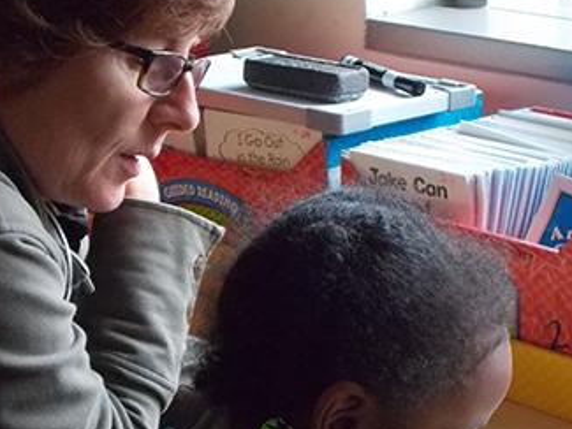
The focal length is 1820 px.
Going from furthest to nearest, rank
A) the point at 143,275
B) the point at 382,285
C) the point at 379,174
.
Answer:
the point at 379,174
the point at 143,275
the point at 382,285

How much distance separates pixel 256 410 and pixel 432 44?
3.98ft

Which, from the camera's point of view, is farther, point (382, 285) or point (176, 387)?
point (176, 387)

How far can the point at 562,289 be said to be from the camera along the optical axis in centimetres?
169

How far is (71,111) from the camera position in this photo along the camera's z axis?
1.29 metres

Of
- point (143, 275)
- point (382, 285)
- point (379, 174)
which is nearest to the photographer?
point (382, 285)

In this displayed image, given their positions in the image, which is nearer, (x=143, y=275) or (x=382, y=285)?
(x=382, y=285)

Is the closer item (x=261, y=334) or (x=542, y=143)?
(x=261, y=334)

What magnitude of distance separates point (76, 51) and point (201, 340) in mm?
240

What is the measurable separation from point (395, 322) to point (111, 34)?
1.09ft

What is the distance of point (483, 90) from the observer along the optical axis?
7.19ft

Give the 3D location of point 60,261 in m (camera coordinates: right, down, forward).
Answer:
(-0.16, 0.03, 1.27)

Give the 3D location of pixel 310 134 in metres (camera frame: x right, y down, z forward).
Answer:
(0.03, -0.09, 1.95)

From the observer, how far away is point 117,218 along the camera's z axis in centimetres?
141

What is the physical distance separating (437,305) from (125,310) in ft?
1.19

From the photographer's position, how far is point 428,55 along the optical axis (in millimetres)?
2220

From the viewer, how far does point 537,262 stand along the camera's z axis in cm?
171

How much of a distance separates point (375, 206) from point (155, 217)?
34cm

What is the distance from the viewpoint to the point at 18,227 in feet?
3.88

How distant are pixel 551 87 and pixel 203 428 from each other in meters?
0.90

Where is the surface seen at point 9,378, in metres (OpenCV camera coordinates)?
(-0.18, 0.11, 1.16)

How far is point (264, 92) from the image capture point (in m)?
2.03

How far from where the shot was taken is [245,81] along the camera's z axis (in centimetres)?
206
